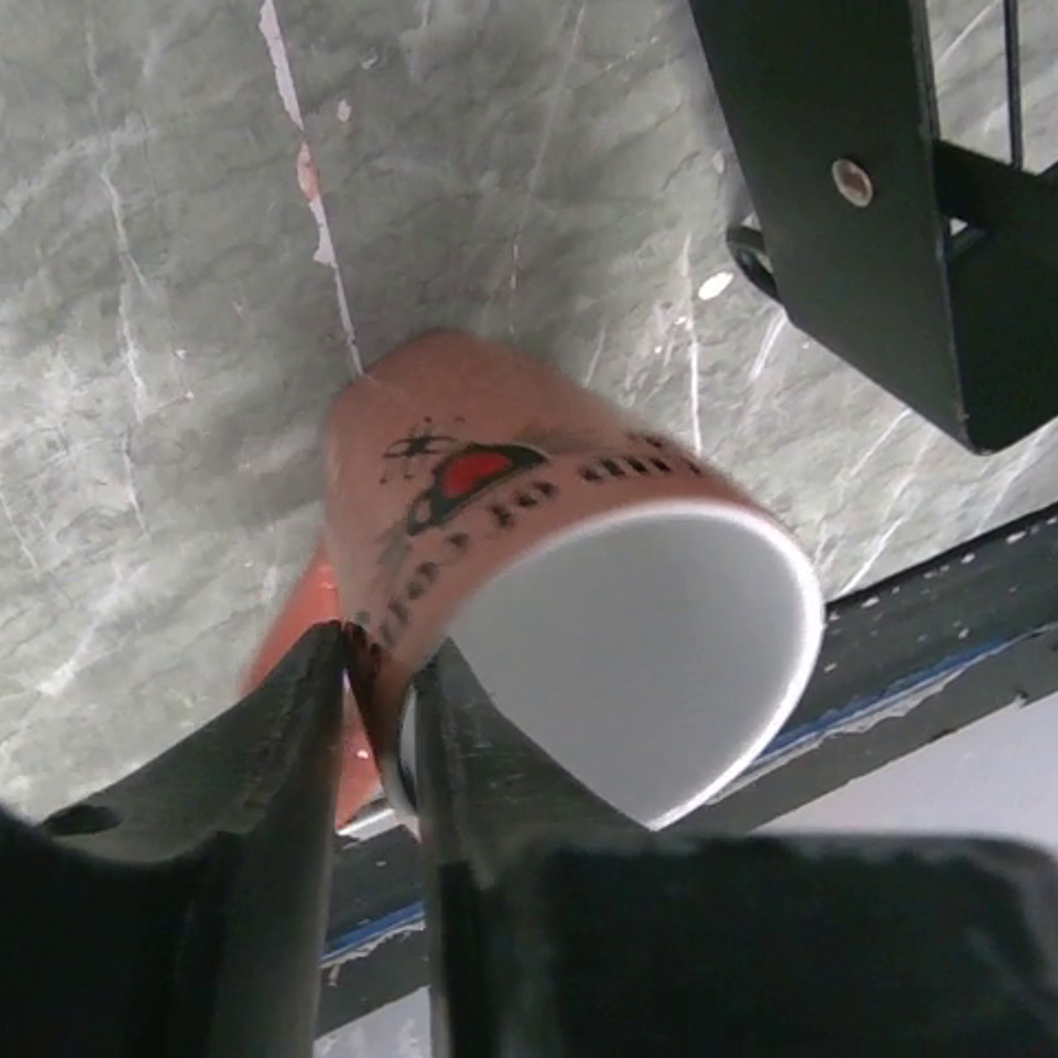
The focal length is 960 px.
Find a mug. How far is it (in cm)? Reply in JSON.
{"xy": [543, 538], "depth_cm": 11.7}
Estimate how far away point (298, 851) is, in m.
0.082
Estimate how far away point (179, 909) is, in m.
0.045
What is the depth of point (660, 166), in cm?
19.1
